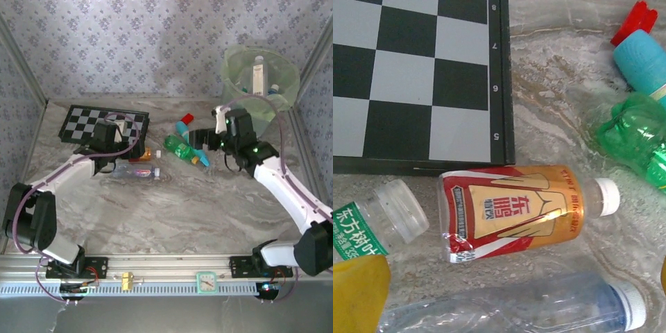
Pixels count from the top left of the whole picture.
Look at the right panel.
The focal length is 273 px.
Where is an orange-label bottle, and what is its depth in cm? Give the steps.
Position in the image: (516, 218)
Edge pixels: (525, 165), (533, 248)
Span in pixels = √((533 - 525)² + (248 - 165)²) = 83 px
Physical span ≈ 5.5 cm
Distance from the camera = focal length × physical span / span in pixels = 273 × 5.5 / 83 = 18.1 cm
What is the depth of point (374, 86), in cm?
18.1
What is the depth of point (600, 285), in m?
0.19
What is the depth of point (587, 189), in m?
0.20
